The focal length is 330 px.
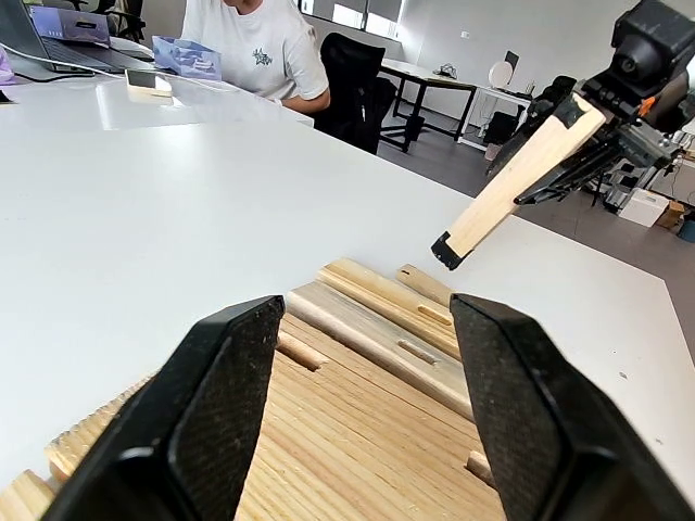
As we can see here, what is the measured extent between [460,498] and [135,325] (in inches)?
9.42

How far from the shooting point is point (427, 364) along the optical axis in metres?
0.238

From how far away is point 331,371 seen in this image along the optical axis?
0.214 meters

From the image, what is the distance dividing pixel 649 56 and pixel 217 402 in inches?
10.46

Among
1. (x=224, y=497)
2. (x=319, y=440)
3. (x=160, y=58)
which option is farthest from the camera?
(x=160, y=58)

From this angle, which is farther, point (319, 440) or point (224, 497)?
point (319, 440)

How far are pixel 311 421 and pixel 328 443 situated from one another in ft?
0.050

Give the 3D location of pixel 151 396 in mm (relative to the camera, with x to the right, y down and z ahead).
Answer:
(-34, 19, 55)

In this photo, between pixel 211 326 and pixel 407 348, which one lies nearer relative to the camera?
pixel 211 326

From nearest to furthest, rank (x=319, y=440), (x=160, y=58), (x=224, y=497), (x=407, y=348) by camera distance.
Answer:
(x=224, y=497) < (x=319, y=440) < (x=407, y=348) < (x=160, y=58)

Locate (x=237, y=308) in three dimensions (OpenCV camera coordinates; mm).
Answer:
(-30, 7, 82)

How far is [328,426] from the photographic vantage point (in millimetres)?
183

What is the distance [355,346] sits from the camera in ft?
0.784

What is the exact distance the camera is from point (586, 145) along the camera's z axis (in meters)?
0.215

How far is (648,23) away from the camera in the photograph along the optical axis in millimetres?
173

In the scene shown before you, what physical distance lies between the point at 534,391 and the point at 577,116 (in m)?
0.208

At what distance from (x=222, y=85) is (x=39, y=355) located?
38.93 inches

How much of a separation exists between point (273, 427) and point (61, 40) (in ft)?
3.911

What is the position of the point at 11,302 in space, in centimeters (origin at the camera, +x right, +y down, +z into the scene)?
(-24.4, 1.5, 23.0)

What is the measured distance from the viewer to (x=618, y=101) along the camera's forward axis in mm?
204

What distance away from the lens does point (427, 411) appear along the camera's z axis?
0.674ft

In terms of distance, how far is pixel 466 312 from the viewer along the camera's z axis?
0.089 meters

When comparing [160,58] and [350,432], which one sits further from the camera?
[160,58]
